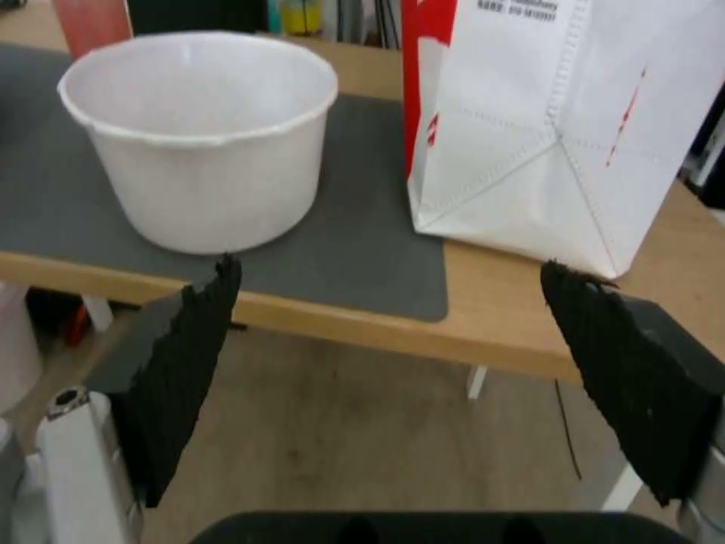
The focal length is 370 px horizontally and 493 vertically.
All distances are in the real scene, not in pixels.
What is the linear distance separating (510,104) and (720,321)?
25.3cm

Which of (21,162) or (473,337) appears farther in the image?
(21,162)

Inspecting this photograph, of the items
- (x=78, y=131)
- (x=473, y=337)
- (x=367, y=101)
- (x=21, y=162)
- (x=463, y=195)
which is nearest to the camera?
(x=473, y=337)

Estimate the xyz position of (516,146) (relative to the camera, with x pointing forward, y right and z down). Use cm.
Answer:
(31.6, 13.4, -8.1)

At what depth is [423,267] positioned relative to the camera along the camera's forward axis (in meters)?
0.349

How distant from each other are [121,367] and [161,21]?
0.778 metres

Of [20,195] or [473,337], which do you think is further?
[20,195]

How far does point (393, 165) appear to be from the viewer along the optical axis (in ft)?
1.545

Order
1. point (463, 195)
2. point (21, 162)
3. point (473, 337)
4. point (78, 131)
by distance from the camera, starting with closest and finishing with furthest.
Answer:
point (473, 337) → point (463, 195) → point (21, 162) → point (78, 131)

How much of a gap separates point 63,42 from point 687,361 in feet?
2.967

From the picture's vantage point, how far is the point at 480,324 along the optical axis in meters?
0.311

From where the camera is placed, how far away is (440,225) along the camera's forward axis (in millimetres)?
363

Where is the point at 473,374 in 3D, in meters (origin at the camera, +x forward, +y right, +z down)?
(1.204, 0.364, 0.254)

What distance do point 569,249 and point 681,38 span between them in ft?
0.469

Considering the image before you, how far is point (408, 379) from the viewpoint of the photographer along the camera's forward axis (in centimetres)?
121.4

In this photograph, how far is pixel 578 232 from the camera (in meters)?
0.336

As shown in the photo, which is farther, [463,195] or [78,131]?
[78,131]

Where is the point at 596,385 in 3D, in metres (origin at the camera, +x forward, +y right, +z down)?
(0.099, 0.064, 0.023)

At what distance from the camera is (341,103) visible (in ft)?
1.926

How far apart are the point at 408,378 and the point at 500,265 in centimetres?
89.6

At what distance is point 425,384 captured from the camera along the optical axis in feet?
3.966

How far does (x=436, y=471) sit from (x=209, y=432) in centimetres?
64.1

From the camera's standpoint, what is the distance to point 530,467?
41.34 inches
